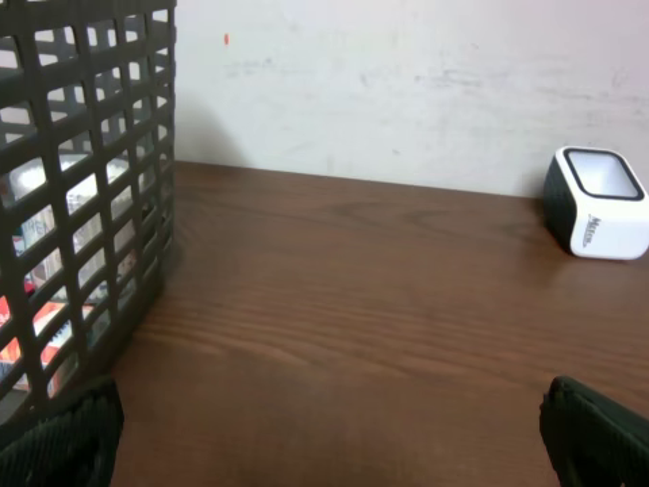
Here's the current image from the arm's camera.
Q: What's the hand-relative offset to the grey basket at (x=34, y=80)? No need to be exact.
A: 12 cm left, 5 cm up and 11 cm forward
